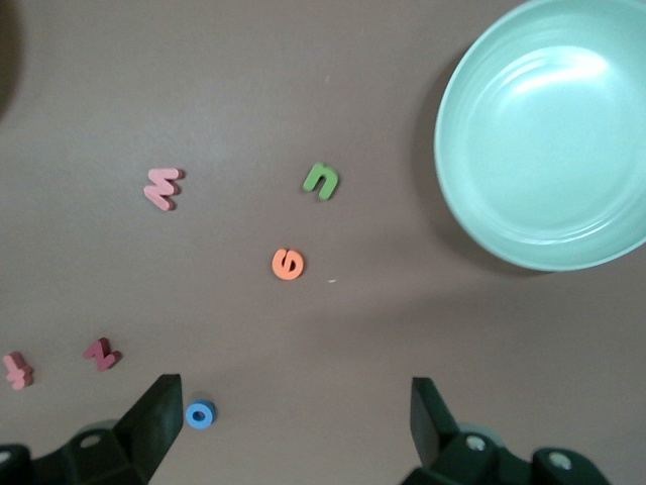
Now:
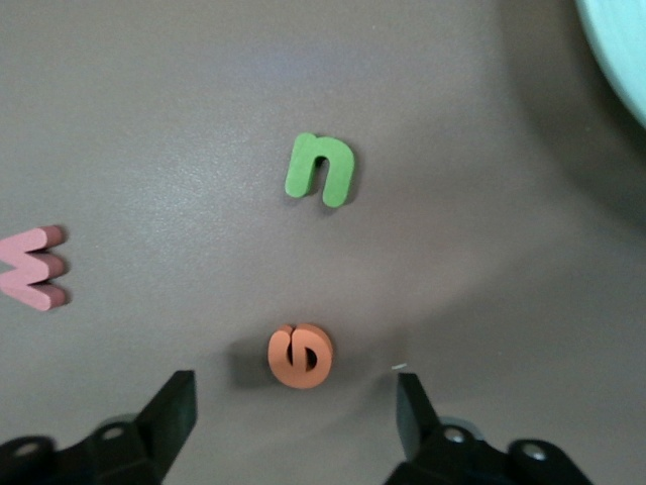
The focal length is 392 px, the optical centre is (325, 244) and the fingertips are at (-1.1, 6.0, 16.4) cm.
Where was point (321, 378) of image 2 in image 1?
[295, 276]
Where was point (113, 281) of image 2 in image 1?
[202, 204]
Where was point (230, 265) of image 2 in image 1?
[265, 212]
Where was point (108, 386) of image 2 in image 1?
[182, 257]
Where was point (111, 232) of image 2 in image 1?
[208, 180]
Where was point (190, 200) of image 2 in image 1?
[255, 176]
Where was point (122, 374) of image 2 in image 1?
[192, 252]
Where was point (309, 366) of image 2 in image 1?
[291, 269]
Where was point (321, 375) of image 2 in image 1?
[295, 274]
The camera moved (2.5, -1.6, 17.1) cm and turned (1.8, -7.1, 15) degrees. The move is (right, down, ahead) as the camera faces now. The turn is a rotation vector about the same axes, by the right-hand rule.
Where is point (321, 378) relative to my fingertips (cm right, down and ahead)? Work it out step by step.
In image 1: (295, 276)
Lens distortion: small
Corrected for the turn = (295, 276) rotated by (-1.8, 7.1, -15) degrees = (354, 289)
Disparity in y = 289 - 378 = -89 px
Pixels from centre = 289 - 244 = 45 px
Depth = (focal length * move down - pixels from centre * move ahead) / disparity = (392 * (-1.6) - 45 * 17.1) / (-89) = (-627.2 - 769.5) / (-89) = -1396.7 / (-89) = 15.7 cm
Right of the camera = (x - centre x) * depth / focal length = (321 - 325) * 15.7 / 392 = -0.2 cm
Down from the camera = (y - centre y) * depth / focal length = (378 - 244) * 15.7 / 392 = 5.4 cm
From the fingertips = (right, down, depth) - fingertips = (-0.2, 5.4, 15.7) - (-1.1, 6.0, 16.4) = (0.9, -0.6, -0.7) cm
Between the fingers? yes
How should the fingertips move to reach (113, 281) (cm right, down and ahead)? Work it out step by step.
In image 1: (202, 204)
Lens distortion: small
Corrected for the turn = (202, 204) rotated by (-1.8, 7.1, -15) degrees = (249, 243)
Disparity in x = 249 - 113 = 136 px
Pixels from centre = 249 - 325 = -76 px
Depth = (focal length * move right - pixels from centre * move ahead) / disparity = (392 * 2.5 - (-76) * 17.1) / 136 = (980 - (-1299.6)) / 136 = 2279.6 / 136 = 16.8 cm
Right of the camera = (x - centre x) * depth / focal length = (113 - 325) * 16.8 / 392 = -9.1 cm
Down from the camera = (y - centre y) * depth / focal length = (281 - 244) * 16.8 / 392 = 1.6 cm
From the fingertips = (right, down, depth) - fingertips = (-9.1, 1.6, 16.8) - (-1.1, 6.0, 16.4) = (-8.0, -4.4, 0.4) cm
Between the fingers? no
